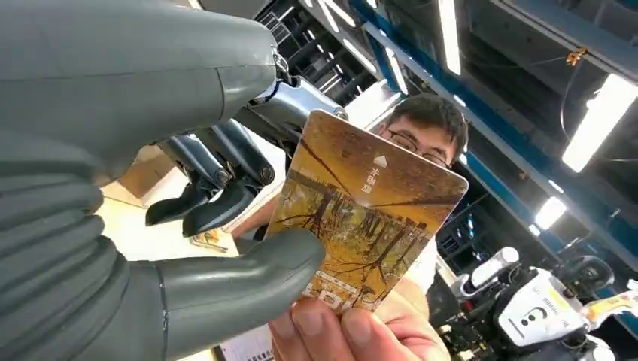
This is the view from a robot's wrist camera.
What's the distance from my viewpoint to the spot at pixel (x=615, y=303)? ~1.42 meters.
How far apart are the spot at pixel (x=566, y=345) and the spot at pixel (x=576, y=342) in real space, point to point? ~0.04 meters.
What distance separates the spot at pixel (x=566, y=345) from the camera? ~1.52 meters.
Let me know the depth of the spot at pixel (x=535, y=305). ~1.50 meters.
Distance of the spot at pixel (x=509, y=321) from the lens? ~1.52 meters.
Where along the depth axis is the spot at pixel (x=576, y=342), counting from the camera? ~1.50 meters.
